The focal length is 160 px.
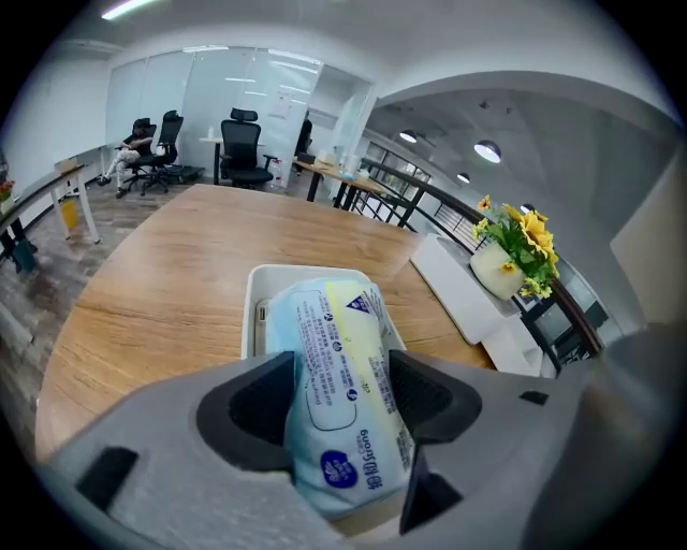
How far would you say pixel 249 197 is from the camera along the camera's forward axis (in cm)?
37.6

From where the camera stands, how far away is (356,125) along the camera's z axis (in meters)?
2.340

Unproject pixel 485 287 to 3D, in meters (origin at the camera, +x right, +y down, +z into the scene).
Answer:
(0.287, 0.026, 0.267)

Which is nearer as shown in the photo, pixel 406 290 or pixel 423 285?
pixel 406 290

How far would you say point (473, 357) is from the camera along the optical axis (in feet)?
0.757

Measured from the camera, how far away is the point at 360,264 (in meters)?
0.313

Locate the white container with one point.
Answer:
[252, 297]

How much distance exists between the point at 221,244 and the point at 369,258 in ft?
0.914

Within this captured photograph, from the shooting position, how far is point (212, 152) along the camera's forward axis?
2.002 meters

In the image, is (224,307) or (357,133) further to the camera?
(357,133)

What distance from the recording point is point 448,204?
3.641ft

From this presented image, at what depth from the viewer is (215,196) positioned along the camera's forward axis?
1.068 feet

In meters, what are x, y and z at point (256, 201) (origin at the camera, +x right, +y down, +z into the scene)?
(-0.226, -0.189, 0.370)

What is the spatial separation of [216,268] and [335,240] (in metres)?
0.234

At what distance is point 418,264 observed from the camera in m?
0.381

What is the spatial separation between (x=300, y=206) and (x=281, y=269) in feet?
1.096

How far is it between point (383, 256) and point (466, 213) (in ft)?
3.554

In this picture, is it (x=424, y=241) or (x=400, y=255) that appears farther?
(x=400, y=255)
